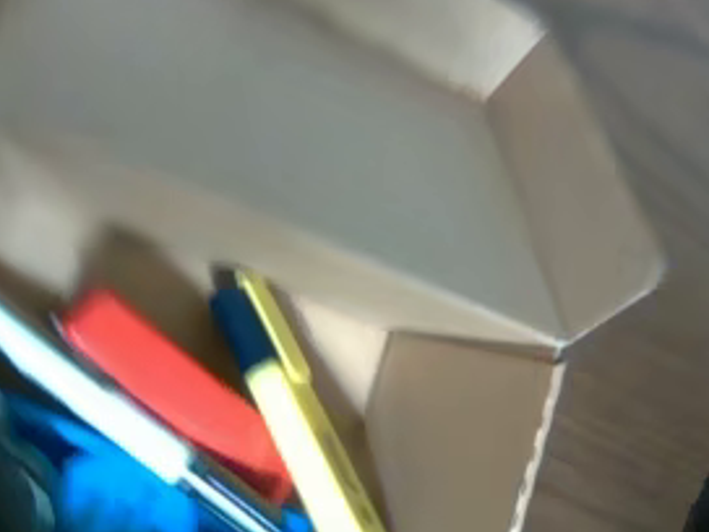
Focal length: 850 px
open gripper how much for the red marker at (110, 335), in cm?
~2.1cm
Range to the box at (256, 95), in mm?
~271mm
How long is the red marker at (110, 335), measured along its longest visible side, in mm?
~96mm
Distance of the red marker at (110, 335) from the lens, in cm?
~26.5cm
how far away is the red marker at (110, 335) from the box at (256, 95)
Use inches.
~3.5in
